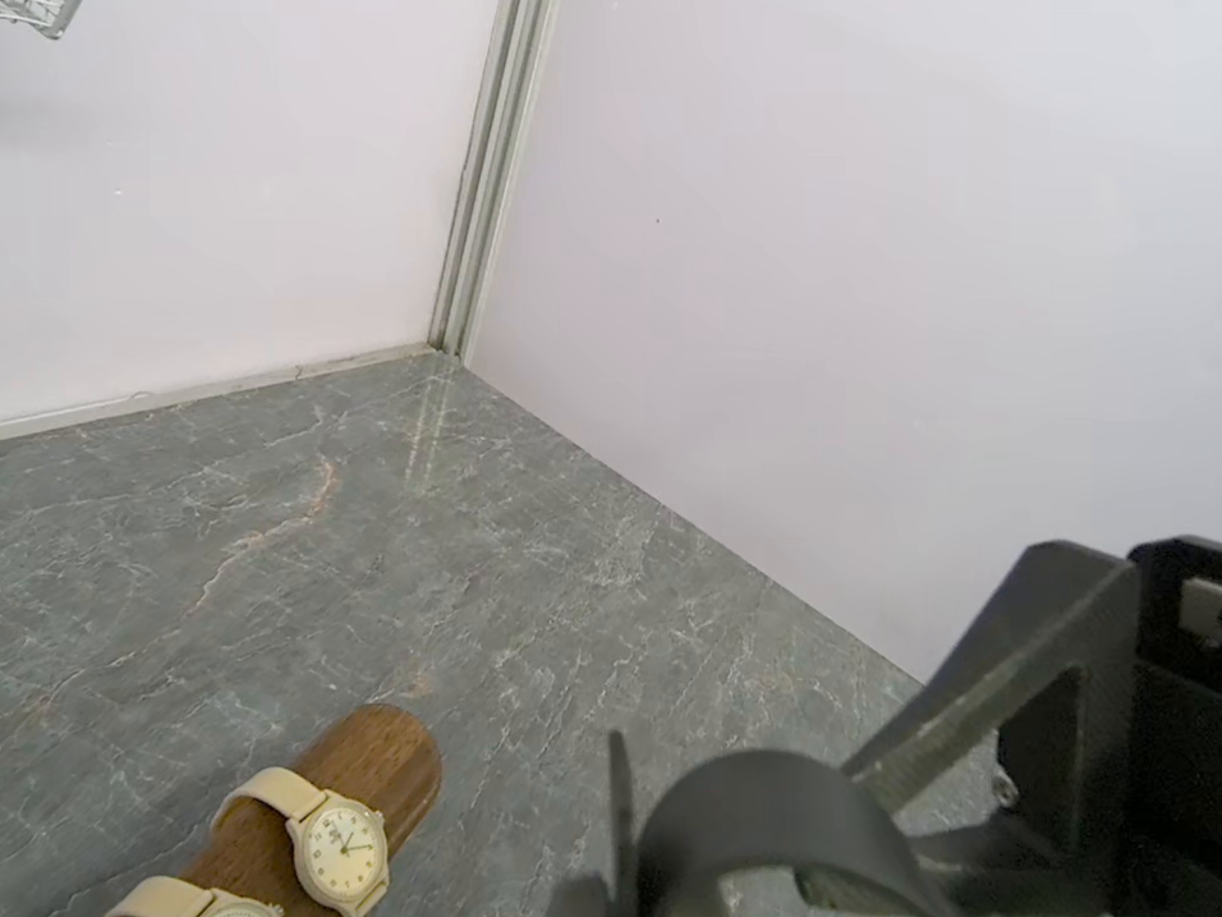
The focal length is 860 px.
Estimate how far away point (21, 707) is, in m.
0.396
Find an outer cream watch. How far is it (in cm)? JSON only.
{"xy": [340, 831], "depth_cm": 29.6}
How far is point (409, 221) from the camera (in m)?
0.813
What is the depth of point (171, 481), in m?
0.562
